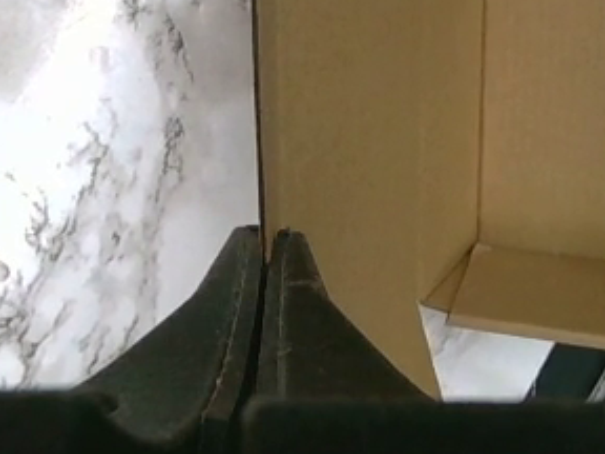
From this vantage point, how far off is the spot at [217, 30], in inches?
About 11.0 in
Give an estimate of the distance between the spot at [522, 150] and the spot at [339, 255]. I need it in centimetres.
About 11.3 cm
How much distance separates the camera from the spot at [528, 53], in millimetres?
About 273 mm
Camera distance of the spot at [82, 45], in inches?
About 10.9 in
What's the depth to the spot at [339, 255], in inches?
About 8.0 in
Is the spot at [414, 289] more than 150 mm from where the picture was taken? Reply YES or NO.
YES
